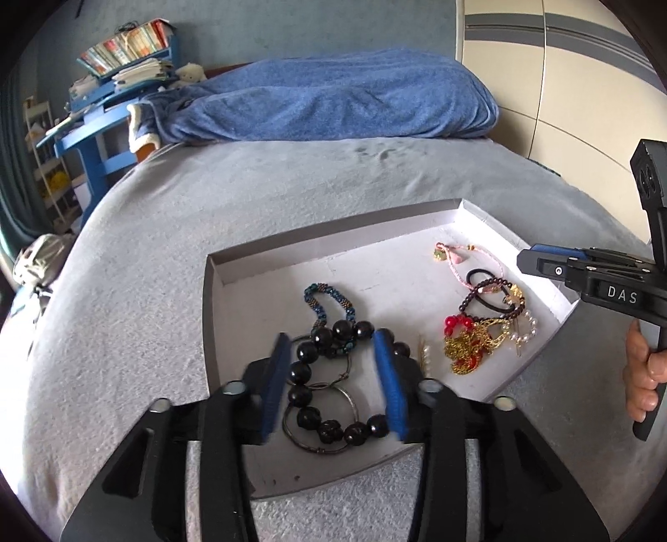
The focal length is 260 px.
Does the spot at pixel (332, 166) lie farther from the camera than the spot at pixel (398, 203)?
Yes.
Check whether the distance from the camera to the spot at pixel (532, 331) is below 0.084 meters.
No.
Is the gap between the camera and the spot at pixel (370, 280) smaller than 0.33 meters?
Yes.
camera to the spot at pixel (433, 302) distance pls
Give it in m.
0.207 meters.
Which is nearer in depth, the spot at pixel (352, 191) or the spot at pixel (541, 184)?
The spot at pixel (352, 191).
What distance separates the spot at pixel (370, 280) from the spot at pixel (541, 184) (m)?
0.643 meters.
